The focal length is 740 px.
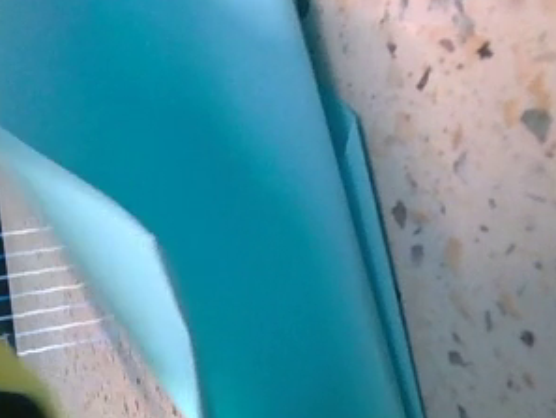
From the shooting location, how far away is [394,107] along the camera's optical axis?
7.5cm

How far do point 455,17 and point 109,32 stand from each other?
7.0 cm

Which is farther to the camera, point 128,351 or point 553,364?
point 128,351

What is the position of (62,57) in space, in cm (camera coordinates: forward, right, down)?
(12.3, -3.6, -2.5)

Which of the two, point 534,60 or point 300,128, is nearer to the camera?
point 534,60

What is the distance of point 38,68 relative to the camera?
12.3cm

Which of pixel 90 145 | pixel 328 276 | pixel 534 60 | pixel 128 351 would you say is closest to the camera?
pixel 534 60

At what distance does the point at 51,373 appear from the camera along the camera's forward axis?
1.146 ft

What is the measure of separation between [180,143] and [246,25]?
0.021 metres

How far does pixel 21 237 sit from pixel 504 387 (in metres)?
0.355

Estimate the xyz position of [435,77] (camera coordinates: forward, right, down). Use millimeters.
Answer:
(69, 14, -12)

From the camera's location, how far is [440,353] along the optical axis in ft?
0.235

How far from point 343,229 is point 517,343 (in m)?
0.024

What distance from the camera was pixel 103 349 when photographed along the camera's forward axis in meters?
0.221

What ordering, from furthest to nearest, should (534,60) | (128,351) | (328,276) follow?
(128,351) → (328,276) → (534,60)

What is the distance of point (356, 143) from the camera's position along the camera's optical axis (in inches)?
3.14

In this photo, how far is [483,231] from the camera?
6.5 centimetres

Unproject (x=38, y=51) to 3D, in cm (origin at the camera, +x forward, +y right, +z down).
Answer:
(12.4, -4.1, -2.6)

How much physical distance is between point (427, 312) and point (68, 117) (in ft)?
0.237

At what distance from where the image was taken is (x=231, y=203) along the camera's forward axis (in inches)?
3.78

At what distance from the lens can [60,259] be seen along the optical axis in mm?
269
